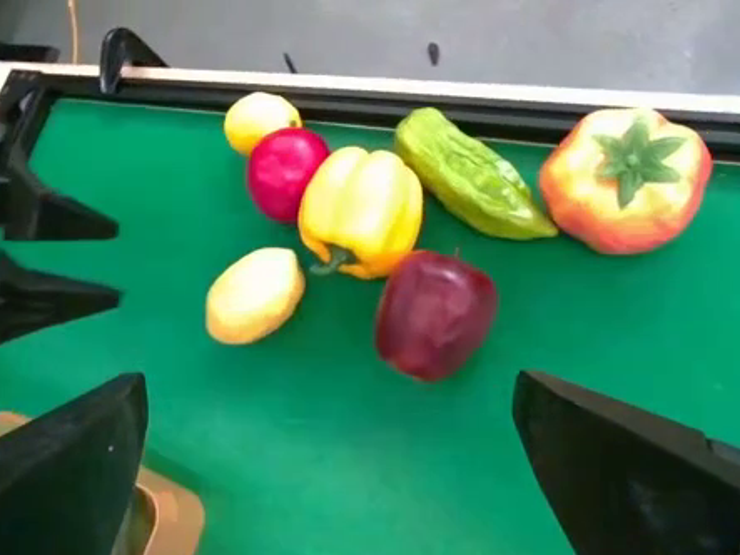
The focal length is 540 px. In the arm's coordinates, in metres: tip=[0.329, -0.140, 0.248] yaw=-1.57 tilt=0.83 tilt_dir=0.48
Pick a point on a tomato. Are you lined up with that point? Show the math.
Tomato: at (627, 176)
Spot straight below the gripper: (503, 467)
Error right in the picture ≈ 0.087 m
Error up in the picture ≈ 0.141 m
Picture right, in the arm's axes = (cos(yaw), sin(yaw)) = (cos(-1.57), sin(-1.57)) = (0.001, -1.000)
Picture up, in the arm's axes = (-sin(yaw), cos(yaw)) = (1.000, 0.001)
Move = error right * picture right + error up * picture up = 0.087 * (0.001, -1.000) + 0.141 * (1.000, 0.001) = (0.141, -0.087) m
Target = tip + move = (0.329, -0.140) + (0.141, -0.087) = (0.470, -0.227) m
Length of the move = sqrt(0.141^2 + (-0.087)^2) = 0.166 m
Lined up (within 0.02 m)? 0.166 >= 0.02, so no
